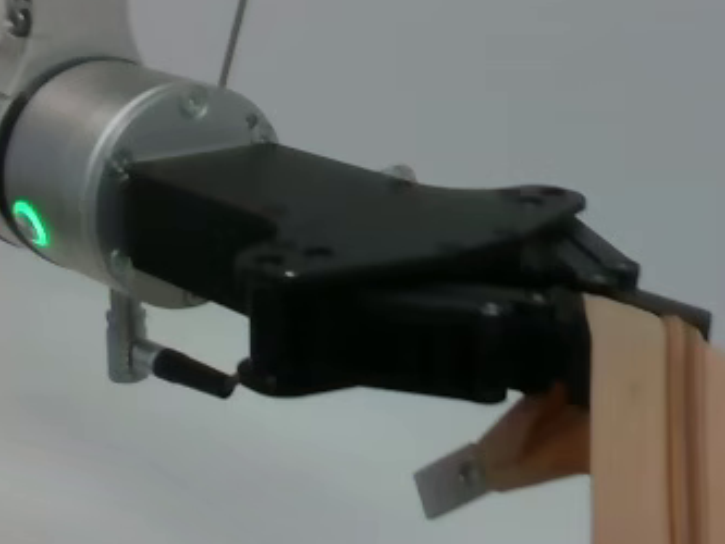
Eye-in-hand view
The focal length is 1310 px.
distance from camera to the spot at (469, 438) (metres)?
0.67 m
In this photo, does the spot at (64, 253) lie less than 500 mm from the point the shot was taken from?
yes
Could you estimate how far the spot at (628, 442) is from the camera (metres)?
0.18 m
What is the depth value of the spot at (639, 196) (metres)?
0.74 m
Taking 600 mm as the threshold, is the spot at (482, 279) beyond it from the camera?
no
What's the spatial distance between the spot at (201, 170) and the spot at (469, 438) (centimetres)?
41 cm
